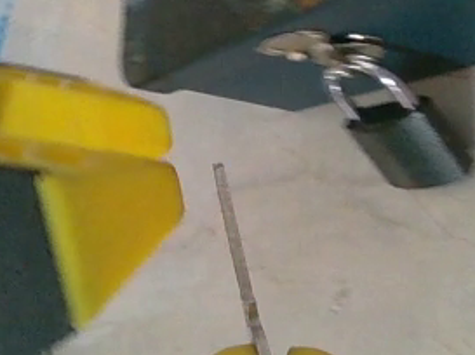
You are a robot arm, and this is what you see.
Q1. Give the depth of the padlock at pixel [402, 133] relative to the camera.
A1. The distance between the lens and the padlock at pixel [402, 133] is 0.20 m.

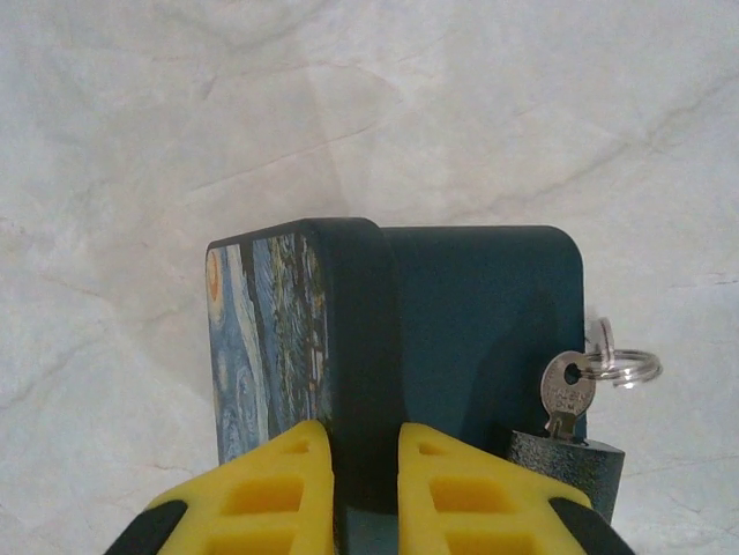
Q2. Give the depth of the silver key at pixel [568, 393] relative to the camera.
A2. The distance between the lens and the silver key at pixel [568, 393] is 0.10 m.

